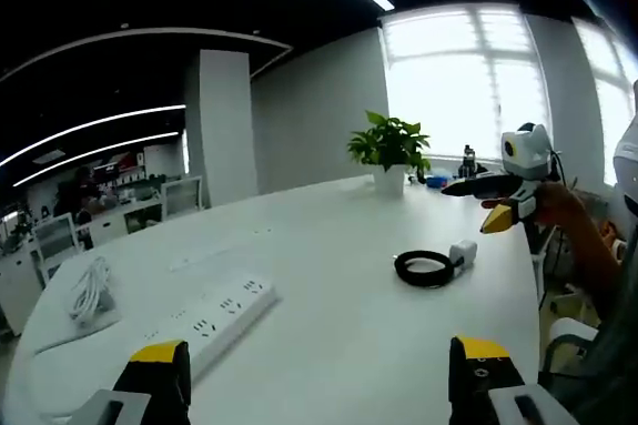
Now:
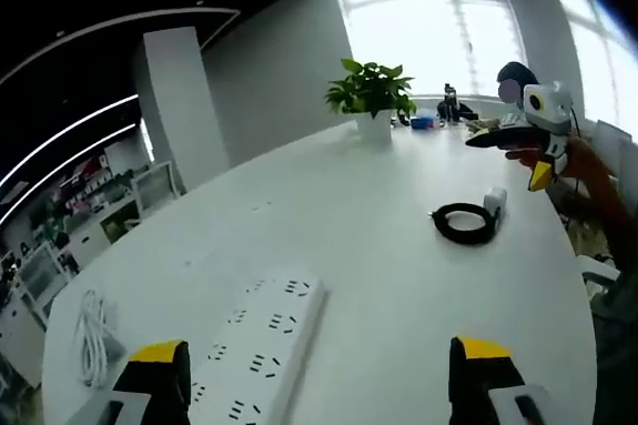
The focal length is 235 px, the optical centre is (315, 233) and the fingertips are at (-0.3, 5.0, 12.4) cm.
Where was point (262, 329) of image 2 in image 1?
[214, 305]
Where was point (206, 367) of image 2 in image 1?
[165, 321]
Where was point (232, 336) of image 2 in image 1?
[191, 306]
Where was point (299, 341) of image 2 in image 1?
[237, 321]
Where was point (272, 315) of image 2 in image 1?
[225, 299]
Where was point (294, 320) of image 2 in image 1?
[240, 306]
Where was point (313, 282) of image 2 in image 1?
[266, 286]
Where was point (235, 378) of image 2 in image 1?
[183, 331]
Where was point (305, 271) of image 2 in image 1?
[268, 279]
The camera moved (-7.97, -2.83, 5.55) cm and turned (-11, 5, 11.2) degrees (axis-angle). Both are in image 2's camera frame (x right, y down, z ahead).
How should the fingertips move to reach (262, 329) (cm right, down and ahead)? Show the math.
Same point in image 1: (214, 305)
Lens distortion: too large to triangulate
Estimated depth ≈ 21.3 cm
Right of the camera ≈ -5.1 cm
Down from the camera ≈ 9.4 cm
From the fingertips = (right, down, depth) - fingertips = (-5.1, 9.4, 21.3) - (-0.3, 5.0, 12.4) = (-4.8, 4.4, 8.9) cm
Would closing now pinch that exact spot? no
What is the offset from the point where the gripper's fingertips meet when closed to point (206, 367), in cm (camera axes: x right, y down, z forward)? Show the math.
Same point in image 1: (165, 321)
Lens distortion: significant, but it mostly cancels in the depth
Corrected for the turn = (165, 321) rotated by (11, -5, -11.2) degrees = (161, 305)
Parallax in y = 305 - 367 = -62 px
Pixels from centre = 305 - 233 = 72 px
Depth = (focal length × move down - pixels from centre × move ahead) / parallax = (235 × (-2.83) - 72 × 5.55) / (-62) = (-665.05 - 399.6) / (-62) = -1064.65 / (-62) = 17.2 cm
Right of the camera ≈ -9.9 cm
Down from the camera ≈ 12.2 cm
From the fingertips = (right, down, depth) - fingertips = (-9.9, 12.2, 17.2) - (-0.3, 5.0, 12.4) = (-9.6, 7.2, 4.8) cm
Would closing now pinch that exact spot? no
